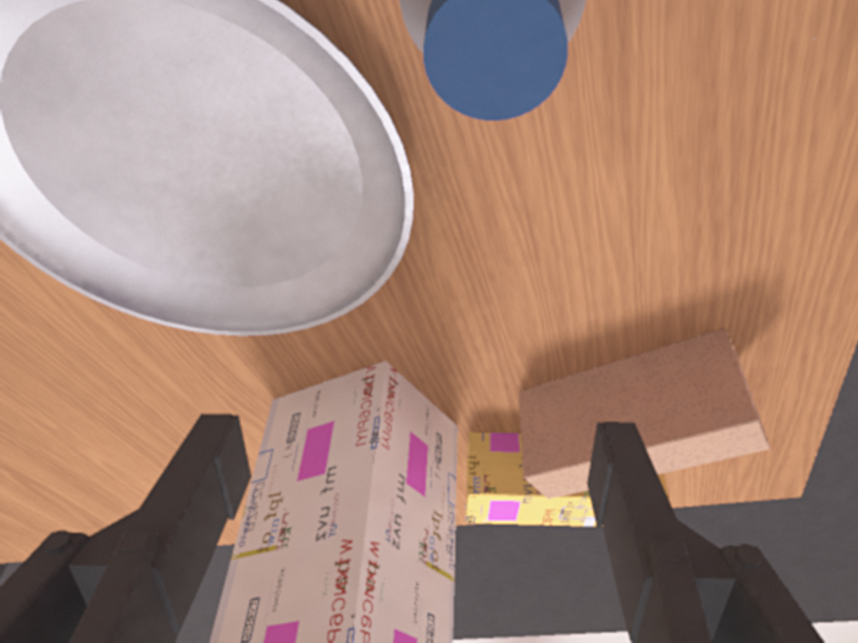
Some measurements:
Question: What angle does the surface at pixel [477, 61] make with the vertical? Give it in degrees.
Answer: 90 deg.

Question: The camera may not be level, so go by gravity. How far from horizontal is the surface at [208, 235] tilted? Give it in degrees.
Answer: 0 deg.

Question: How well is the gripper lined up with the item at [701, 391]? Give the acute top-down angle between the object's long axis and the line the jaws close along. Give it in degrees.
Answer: 32 deg.

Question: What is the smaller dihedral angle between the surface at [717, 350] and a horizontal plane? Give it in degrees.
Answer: 90 deg.

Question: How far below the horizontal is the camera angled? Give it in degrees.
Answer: 40 deg.

